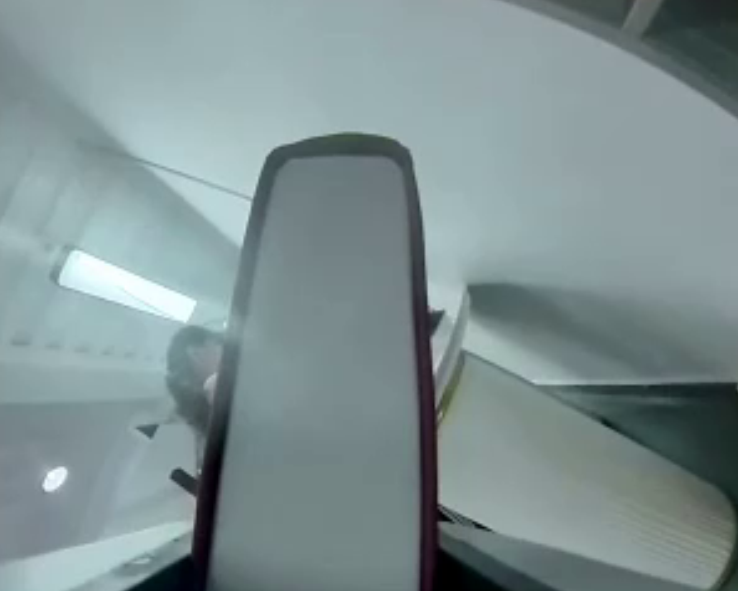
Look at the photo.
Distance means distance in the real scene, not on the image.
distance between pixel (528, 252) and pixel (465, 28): 508 mm
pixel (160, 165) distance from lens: 1464 mm
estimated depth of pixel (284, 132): 782 mm
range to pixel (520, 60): 377 mm
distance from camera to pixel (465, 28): 368 mm
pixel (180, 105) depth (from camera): 847 mm
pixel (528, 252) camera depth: 779 mm
